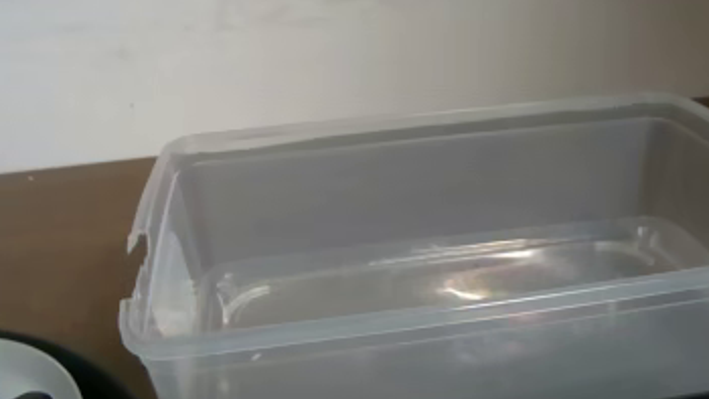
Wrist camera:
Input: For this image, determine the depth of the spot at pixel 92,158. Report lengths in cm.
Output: about 60.6 cm
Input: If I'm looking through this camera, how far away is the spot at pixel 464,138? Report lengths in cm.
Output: about 40.0 cm
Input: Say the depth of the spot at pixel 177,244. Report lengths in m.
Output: about 0.334 m
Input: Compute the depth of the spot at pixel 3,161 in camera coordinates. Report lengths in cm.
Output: about 59.2 cm
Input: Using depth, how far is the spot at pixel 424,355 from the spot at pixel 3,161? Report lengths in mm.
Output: about 498 mm
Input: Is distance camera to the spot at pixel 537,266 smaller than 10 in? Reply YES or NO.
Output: NO
